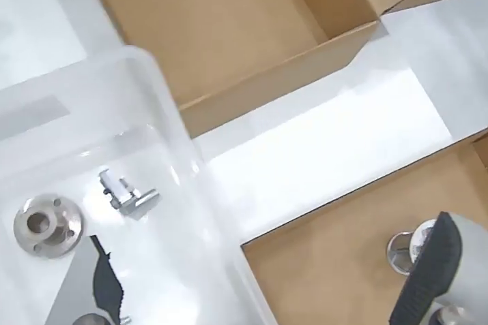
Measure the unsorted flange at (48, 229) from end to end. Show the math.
Real size ~ 5.6 cm
Endpoints: (48, 195), (48, 258)
Size in the image = 258 - 195 = 63 px
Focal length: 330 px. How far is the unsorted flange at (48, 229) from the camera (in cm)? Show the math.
Distance = focal length * real size / size in the image = 330 * 5.6 / 63 = 29.3 cm
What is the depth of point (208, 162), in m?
0.321
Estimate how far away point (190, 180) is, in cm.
31.3
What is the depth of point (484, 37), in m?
1.175
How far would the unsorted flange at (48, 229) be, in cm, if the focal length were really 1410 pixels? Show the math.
Distance = focal length * real size / size in the image = 1410 * 5.6 / 63 = 125.3 cm
